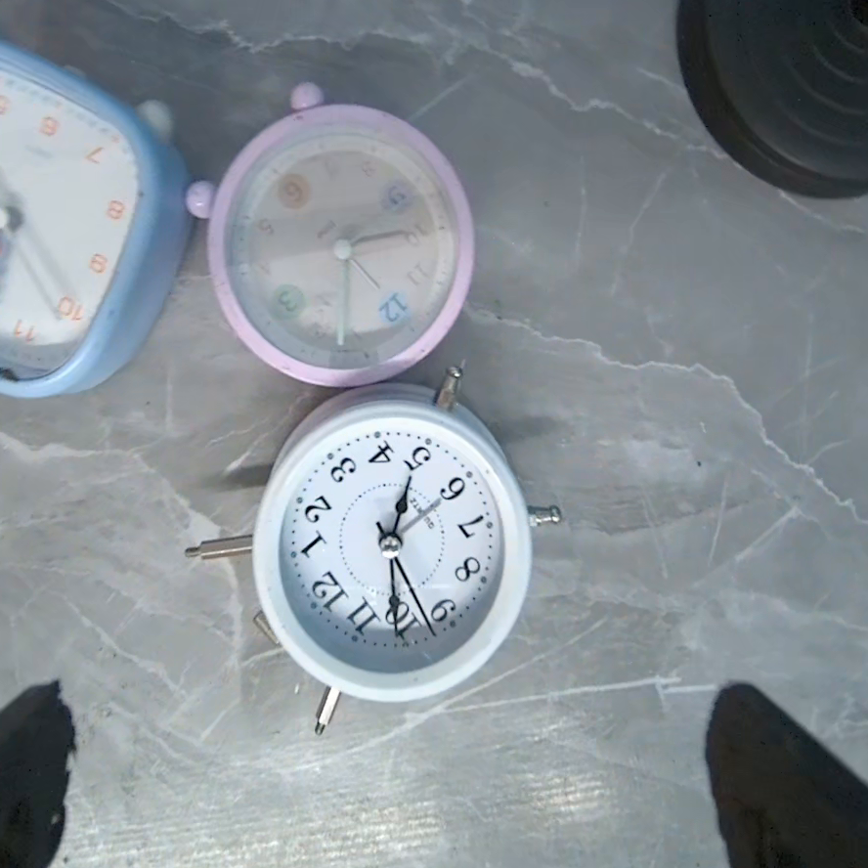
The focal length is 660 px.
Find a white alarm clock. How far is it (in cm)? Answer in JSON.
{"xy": [392, 535], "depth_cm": 19.6}
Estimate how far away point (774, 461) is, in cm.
24.4
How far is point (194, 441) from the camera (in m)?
0.235
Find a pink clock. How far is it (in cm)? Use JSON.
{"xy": [340, 221], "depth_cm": 21.8}
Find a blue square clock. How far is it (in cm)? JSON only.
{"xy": [8, 225], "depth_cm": 19.9}
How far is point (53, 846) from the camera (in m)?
0.093
